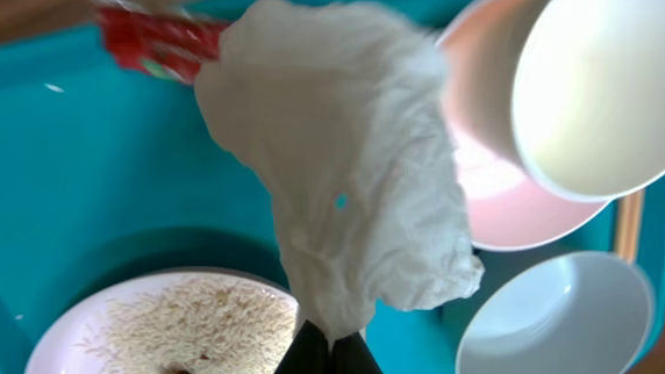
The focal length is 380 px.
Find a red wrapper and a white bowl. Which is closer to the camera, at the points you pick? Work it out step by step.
Red wrapper: pixel (159, 43), depth ≈ 14.6 cm
White bowl: pixel (555, 338), depth ≈ 26.1 cm
Comparison: 14.6 < 26.1
Answer: red wrapper
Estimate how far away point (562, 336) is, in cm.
25.9
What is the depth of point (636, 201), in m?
0.236
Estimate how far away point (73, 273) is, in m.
0.203
